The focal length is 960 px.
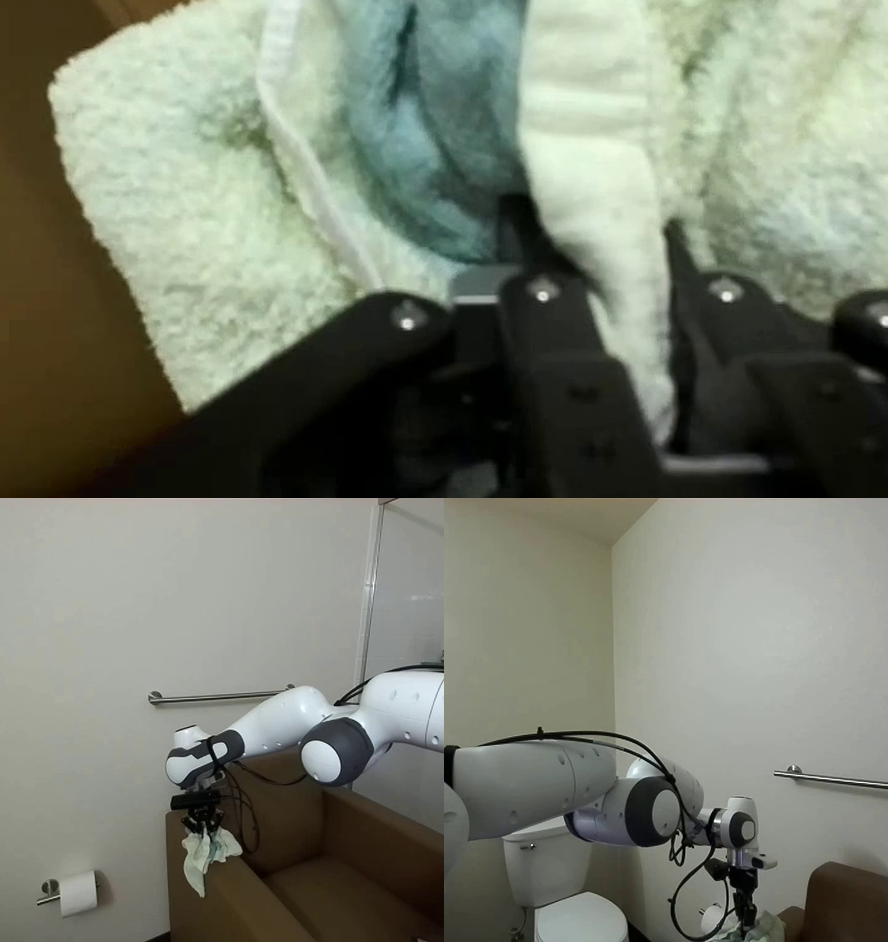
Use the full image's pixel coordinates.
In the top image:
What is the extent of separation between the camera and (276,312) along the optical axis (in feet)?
0.513

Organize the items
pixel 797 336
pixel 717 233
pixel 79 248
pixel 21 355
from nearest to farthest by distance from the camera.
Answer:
1. pixel 797 336
2. pixel 717 233
3. pixel 79 248
4. pixel 21 355

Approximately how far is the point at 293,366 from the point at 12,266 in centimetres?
42.3

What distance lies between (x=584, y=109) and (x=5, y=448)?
0.527 metres

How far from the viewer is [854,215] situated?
139mm

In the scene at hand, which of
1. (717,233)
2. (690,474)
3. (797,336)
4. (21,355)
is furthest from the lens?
(21,355)

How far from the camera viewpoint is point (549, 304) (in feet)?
0.420

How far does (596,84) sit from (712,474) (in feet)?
0.169

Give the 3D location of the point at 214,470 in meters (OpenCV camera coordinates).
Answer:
(-0.022, 0.021, 0.095)

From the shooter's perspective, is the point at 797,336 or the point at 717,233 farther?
the point at 717,233

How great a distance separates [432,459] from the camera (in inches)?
4.94

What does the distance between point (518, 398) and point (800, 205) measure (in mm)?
62

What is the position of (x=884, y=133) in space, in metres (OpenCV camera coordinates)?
(0.063, -0.017, 0.138)

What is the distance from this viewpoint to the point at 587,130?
0.127 metres

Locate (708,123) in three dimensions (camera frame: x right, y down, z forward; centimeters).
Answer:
(3.8, -1.8, 13.8)

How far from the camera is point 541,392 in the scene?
0.100 m

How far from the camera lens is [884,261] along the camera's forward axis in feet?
0.460

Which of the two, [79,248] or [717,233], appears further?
[79,248]

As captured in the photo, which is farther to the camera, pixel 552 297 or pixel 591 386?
pixel 552 297

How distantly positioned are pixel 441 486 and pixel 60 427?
476 mm

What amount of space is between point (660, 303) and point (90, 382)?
0.453 metres

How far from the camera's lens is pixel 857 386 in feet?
0.339

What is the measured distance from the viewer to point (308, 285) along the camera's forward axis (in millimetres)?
156
